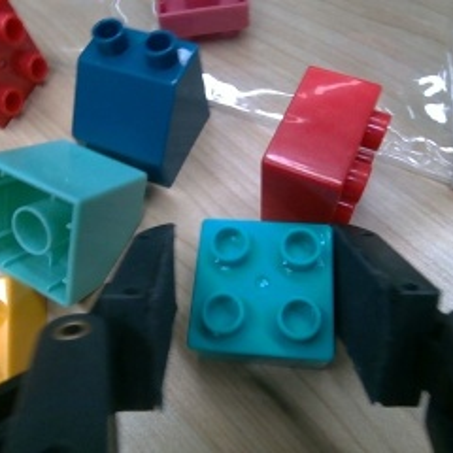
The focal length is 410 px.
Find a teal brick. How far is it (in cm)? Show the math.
Pixel: (261, 299)
Endpoints: (195, 286), (330, 296)
Apparent size = √((330 - 195)² + (296 - 286)²) = 135 px
Real size ≈ 2.8 cm
Distance = focal length × real size / apparent size = 410 × 2.8 / 135 = 8.5 cm
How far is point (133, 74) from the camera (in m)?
0.110
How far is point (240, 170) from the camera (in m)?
0.128
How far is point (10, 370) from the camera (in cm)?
9.1
